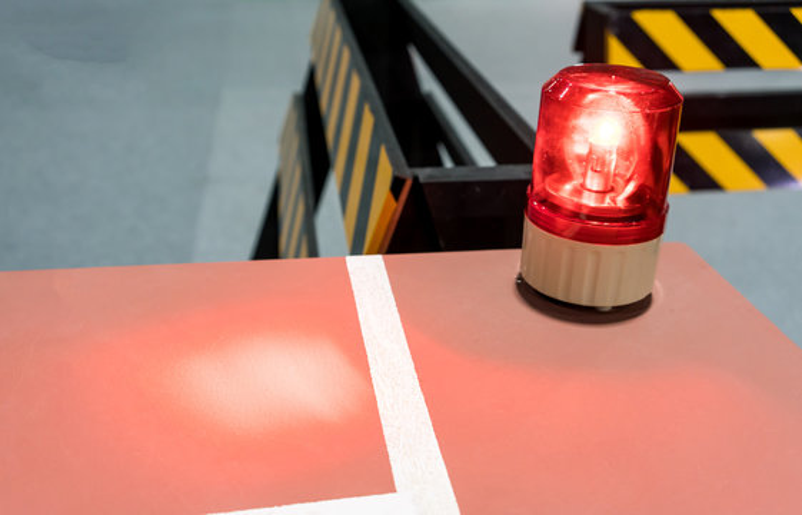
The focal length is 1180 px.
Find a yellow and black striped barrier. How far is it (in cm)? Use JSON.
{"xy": [295, 188], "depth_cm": 175.4}
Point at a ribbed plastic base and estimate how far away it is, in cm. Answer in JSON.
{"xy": [588, 269], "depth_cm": 72.6}
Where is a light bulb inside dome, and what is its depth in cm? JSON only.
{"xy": [602, 155], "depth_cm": 73.8}
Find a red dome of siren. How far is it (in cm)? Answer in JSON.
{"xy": [604, 153], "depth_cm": 73.8}
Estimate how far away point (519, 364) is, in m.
0.686
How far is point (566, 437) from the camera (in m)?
0.635
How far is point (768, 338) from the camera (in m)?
0.714
